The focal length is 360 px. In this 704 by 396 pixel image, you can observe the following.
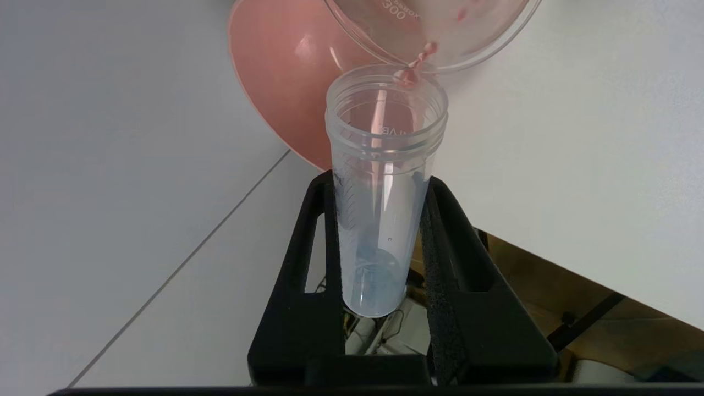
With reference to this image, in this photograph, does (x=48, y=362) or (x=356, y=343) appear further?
(x=356, y=343)

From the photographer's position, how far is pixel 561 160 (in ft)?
0.832

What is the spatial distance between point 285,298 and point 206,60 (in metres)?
0.288

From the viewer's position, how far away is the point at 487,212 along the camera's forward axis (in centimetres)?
34.4

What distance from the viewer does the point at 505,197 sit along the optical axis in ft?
1.030

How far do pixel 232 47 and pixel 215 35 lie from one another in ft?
0.267

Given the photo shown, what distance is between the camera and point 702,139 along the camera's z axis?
0.636 ft

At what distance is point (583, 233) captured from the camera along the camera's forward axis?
29.4 centimetres

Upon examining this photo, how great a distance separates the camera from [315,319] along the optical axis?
7.4cm

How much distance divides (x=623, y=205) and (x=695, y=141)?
0.219 ft

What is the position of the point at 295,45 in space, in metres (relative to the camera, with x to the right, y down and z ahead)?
(-0.041, -0.115, 0.272)

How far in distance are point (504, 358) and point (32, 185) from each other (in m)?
0.294

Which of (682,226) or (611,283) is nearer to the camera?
(682,226)

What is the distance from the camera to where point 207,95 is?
321mm

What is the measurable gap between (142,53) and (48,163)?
0.099 m

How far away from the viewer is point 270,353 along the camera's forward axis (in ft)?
0.220

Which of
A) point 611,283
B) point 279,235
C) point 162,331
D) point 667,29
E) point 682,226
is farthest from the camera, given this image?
point 279,235

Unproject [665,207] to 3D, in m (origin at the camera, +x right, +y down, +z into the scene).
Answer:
(0.213, 0.008, 0.236)

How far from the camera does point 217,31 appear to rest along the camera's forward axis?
30.4 centimetres

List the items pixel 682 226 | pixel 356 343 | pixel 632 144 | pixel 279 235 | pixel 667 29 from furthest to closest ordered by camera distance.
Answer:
pixel 356 343
pixel 279 235
pixel 682 226
pixel 632 144
pixel 667 29

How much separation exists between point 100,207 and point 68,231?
1.05 inches

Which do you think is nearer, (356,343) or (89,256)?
(89,256)

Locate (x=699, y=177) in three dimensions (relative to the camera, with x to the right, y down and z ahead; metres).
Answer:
(0.209, -0.011, 0.209)
